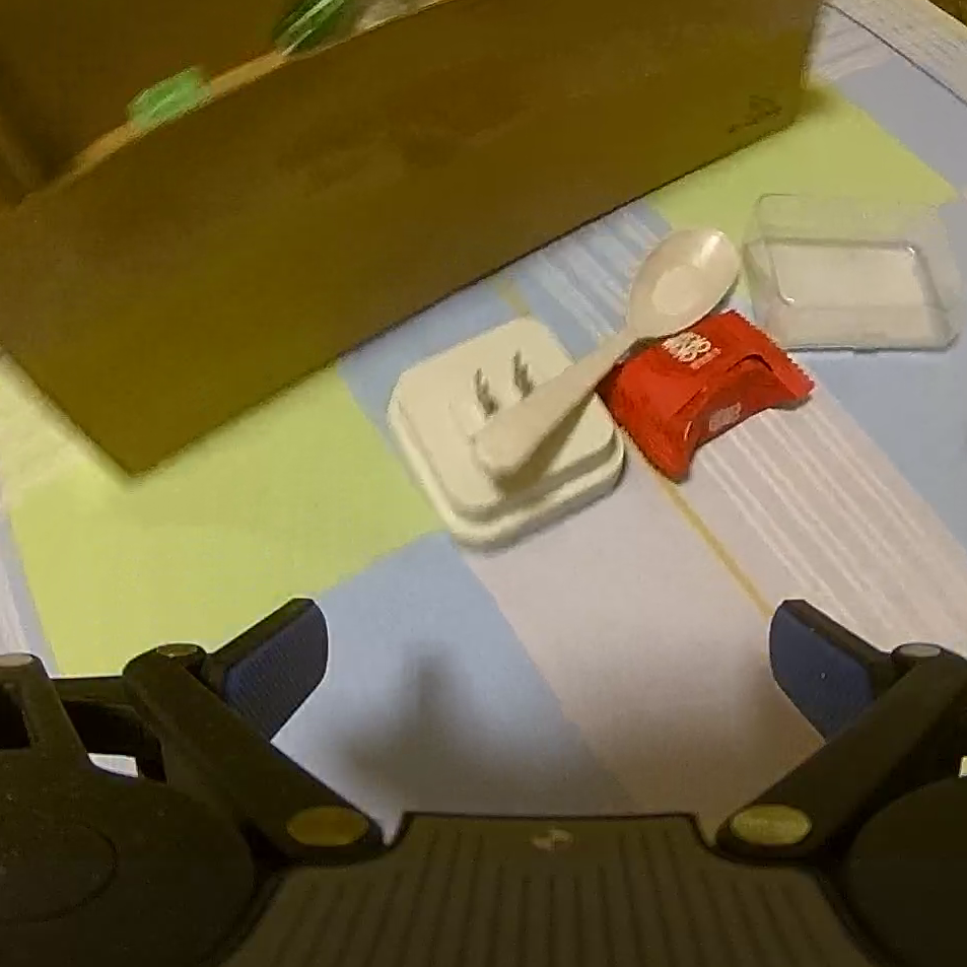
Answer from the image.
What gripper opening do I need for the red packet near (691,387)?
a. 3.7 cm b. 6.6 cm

a

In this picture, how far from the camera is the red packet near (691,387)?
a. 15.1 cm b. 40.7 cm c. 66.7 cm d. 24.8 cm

d

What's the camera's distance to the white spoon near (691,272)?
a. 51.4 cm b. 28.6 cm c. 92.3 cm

b

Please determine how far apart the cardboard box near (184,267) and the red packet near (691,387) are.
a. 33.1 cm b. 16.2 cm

b

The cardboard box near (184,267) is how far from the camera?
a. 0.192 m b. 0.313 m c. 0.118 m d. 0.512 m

a

